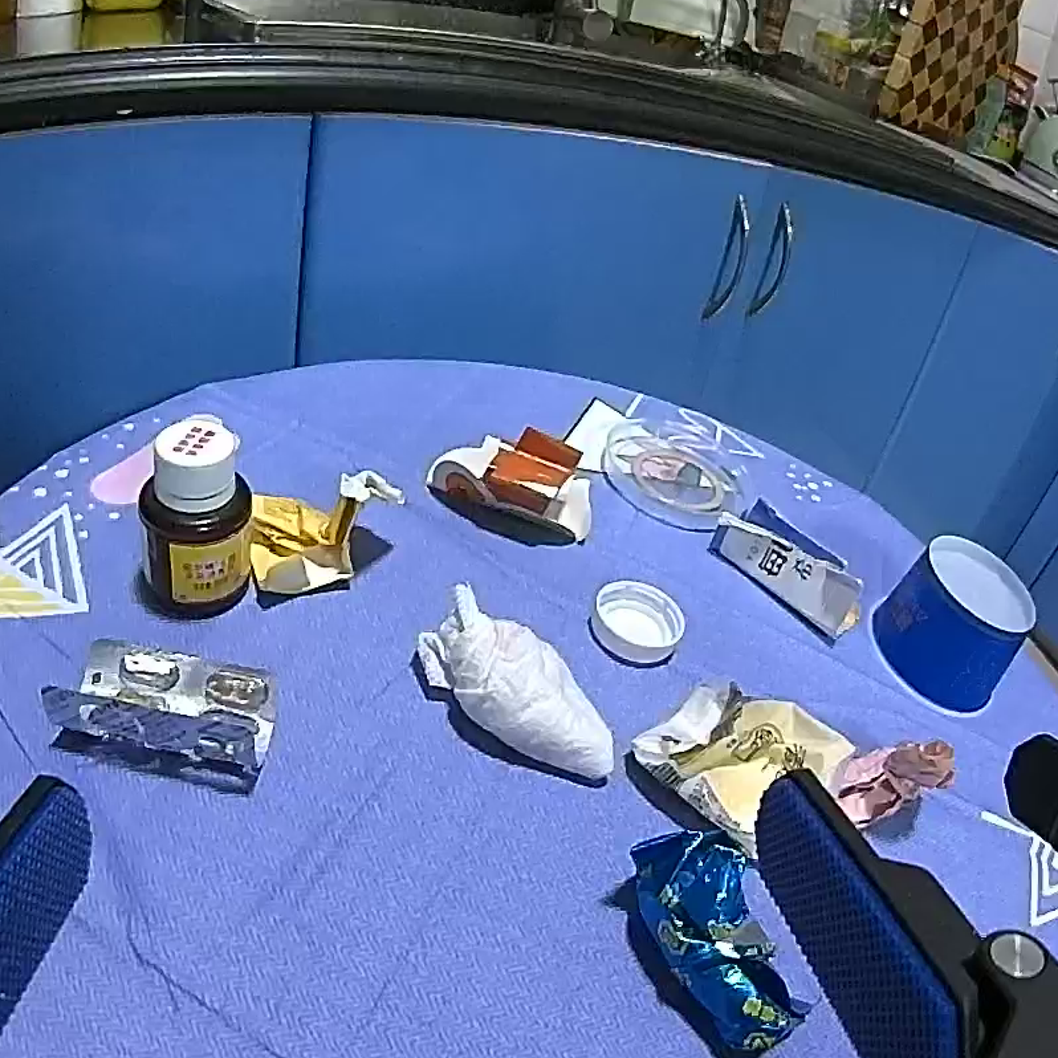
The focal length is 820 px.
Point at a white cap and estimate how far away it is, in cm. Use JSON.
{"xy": [192, 456], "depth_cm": 28.1}
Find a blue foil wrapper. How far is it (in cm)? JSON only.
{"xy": [692, 906], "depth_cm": 21.9}
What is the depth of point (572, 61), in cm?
50.8
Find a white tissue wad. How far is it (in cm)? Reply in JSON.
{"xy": [501, 672], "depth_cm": 28.3}
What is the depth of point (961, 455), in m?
0.989
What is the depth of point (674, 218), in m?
0.568
